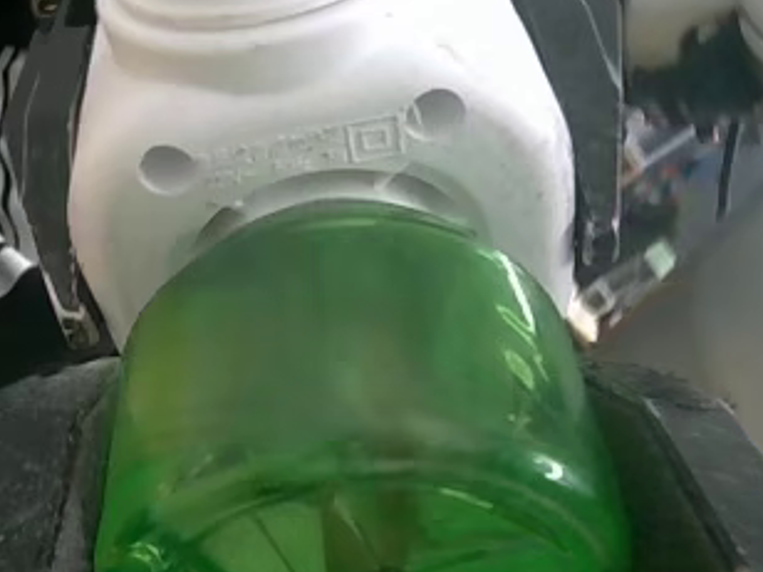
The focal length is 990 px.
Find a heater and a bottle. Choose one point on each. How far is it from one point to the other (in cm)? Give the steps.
Heater: at (318, 75), depth ≈ 9.3 cm
Bottle: at (367, 474), depth ≈ 6.8 cm
Offset in the image plane ≈ 3.4 cm
Depth offset = 9.3 − 6.8 = 2.5 cm
Distance = √(offset in the image plane² + depth offset²) = √(3.4² + 2.5²) = 4.2 cm
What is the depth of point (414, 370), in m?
0.07
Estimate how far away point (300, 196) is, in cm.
9.7
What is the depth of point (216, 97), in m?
0.10
